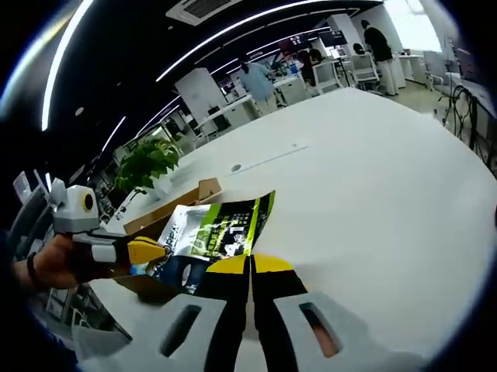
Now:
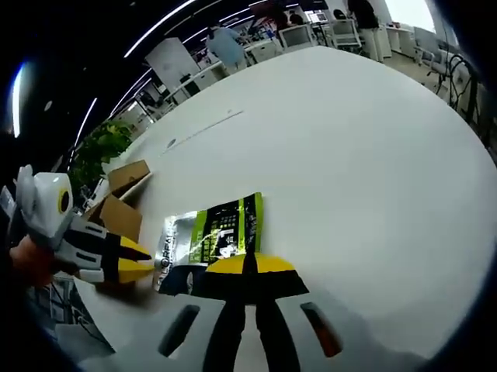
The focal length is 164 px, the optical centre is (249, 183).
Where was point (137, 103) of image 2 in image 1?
[161, 129]
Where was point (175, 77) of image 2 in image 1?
[203, 107]
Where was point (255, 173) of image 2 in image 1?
[338, 190]
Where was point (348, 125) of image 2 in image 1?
[388, 158]
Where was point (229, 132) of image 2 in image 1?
[303, 162]
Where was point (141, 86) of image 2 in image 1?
[168, 112]
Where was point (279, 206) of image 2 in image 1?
[360, 207]
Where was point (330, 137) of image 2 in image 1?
[379, 166]
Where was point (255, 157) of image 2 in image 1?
[333, 180]
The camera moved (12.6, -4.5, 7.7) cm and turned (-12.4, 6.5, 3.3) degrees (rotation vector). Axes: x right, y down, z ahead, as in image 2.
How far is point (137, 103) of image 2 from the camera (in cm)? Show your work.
In image 1: (161, 129)
Lens distortion: too large to triangulate
Estimated depth ≈ 424.4 cm
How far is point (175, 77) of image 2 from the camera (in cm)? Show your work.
In image 1: (203, 107)
Lens distortion: too large to triangulate
Estimated depth ≈ 406.7 cm
